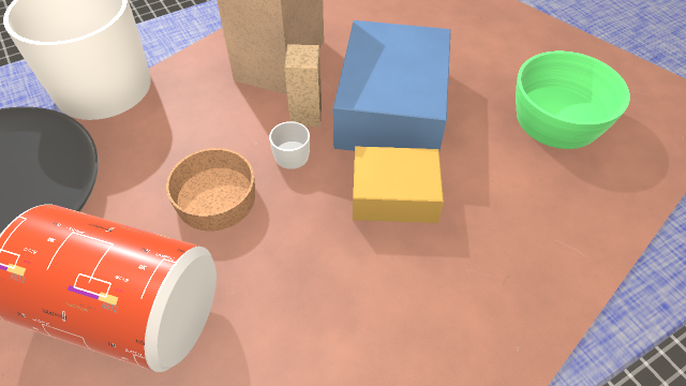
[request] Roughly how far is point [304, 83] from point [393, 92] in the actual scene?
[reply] 2.7 in
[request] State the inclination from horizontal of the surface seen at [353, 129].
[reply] 90 degrees
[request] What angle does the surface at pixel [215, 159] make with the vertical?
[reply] 5 degrees
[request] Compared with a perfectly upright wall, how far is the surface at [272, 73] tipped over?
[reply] 0 degrees
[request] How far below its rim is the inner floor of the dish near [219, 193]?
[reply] 0.8 in
